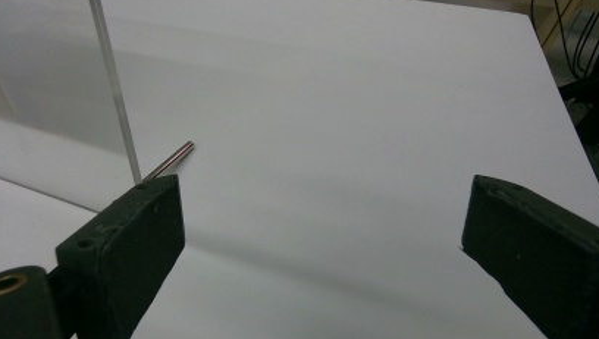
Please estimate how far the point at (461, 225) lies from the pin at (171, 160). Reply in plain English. It's about 7.3 in.
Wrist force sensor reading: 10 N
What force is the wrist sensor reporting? The wrist sensor is reporting a force of 10 N.
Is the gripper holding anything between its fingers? No, nothing.
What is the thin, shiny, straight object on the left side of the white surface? A metal rod or pin.
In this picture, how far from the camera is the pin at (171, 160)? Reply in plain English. That's 8.3 in.
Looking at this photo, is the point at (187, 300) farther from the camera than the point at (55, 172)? no
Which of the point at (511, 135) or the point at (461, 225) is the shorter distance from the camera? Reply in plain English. The nearer one is the point at (461, 225).
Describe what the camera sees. Two dark gripper fingers reach in from the left and right over a white surface. A clear panel stands on the left, with a thin metallic rod beside it. Some dark cables are visible in the upper right corner.
